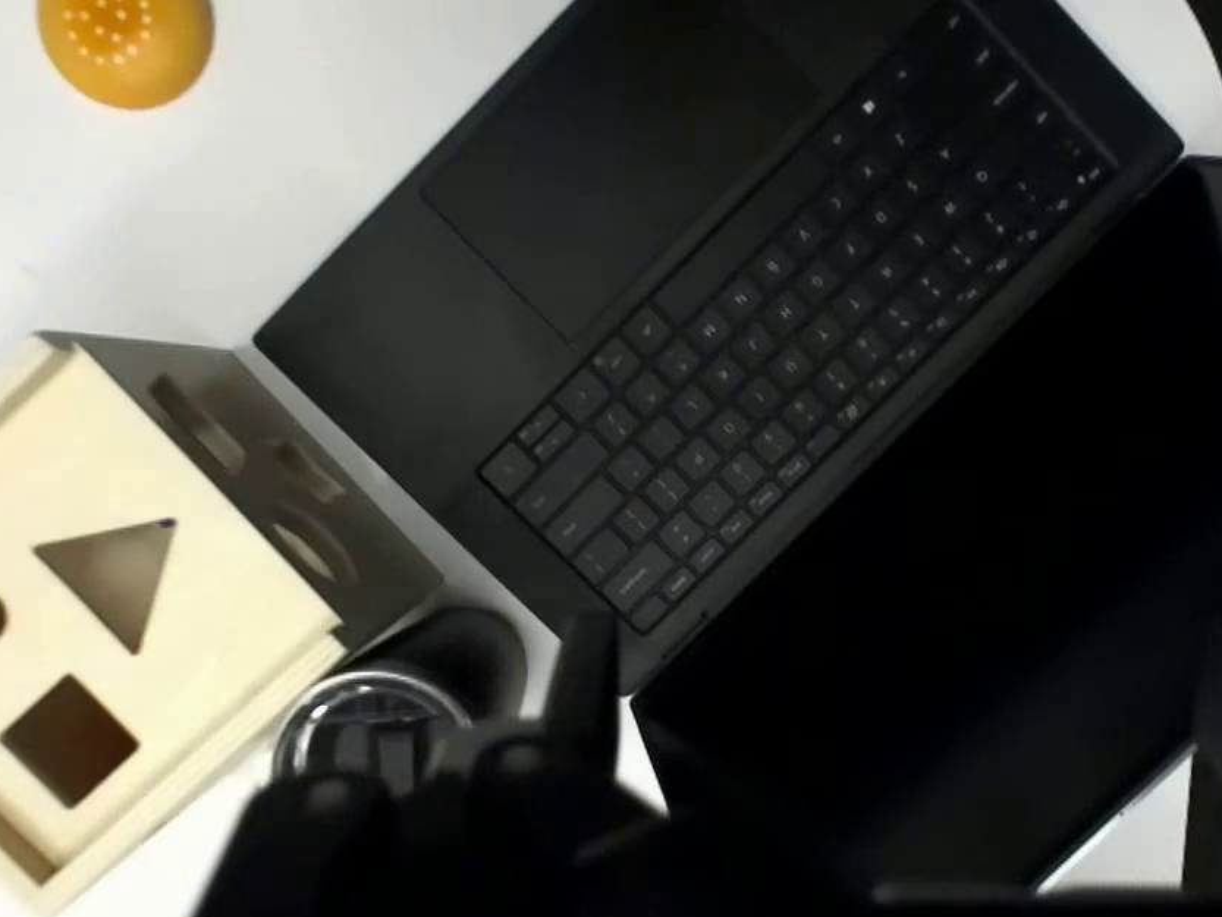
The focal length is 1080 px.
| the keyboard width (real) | 10.0 cm |
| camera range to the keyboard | 45.3 cm |
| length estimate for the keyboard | 28.3 cm |
